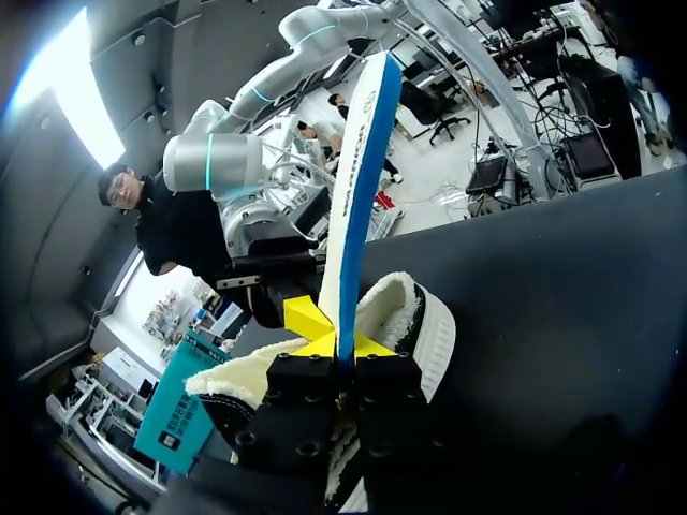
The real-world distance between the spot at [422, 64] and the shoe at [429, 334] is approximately 430.5 centimetres.
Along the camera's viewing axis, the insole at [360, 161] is 7.5 centimetres out.
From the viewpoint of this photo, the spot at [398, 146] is 410.3 centimetres away.
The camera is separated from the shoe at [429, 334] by 13.0 centimetres.
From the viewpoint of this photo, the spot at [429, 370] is 11.8 centimetres away.
